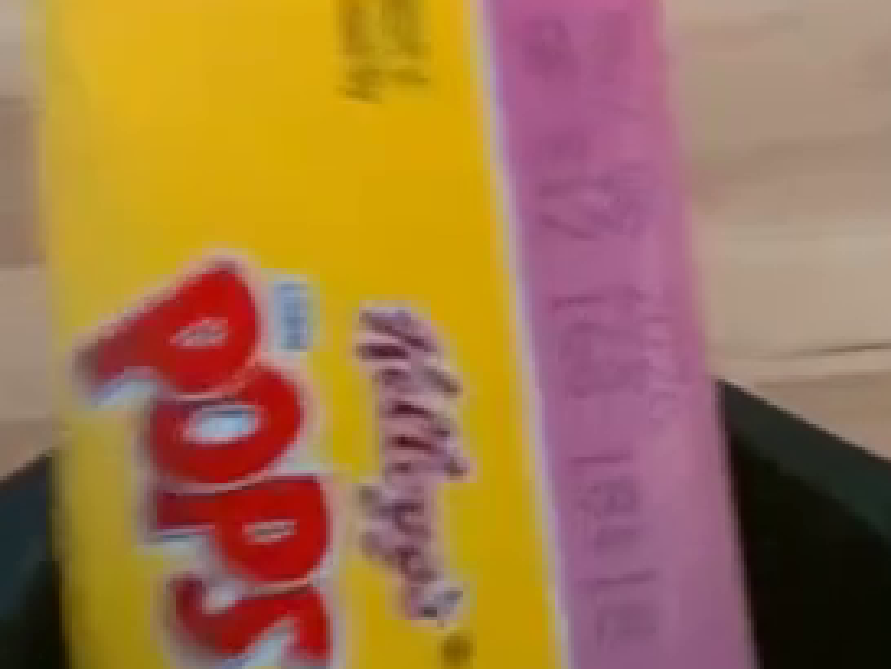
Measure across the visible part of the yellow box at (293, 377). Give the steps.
Physical span ~ 4.1 cm
Edge pixels: (60, 395), (701, 346)
Span in the image = sqrt((701 - 60)**2 + (395 - 346)**2) = 643 px
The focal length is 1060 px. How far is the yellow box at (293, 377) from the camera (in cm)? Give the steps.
Depth = focal length * physical span / span in the image = 1060 * 4.1 / 643 = 6.8 cm
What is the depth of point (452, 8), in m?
0.07
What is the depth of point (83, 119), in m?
0.07
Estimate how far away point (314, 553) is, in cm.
6.5
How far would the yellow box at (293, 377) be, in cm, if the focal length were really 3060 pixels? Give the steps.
Depth = focal length * physical span / span in the image = 3060 * 4.1 / 643 = 19.5 cm
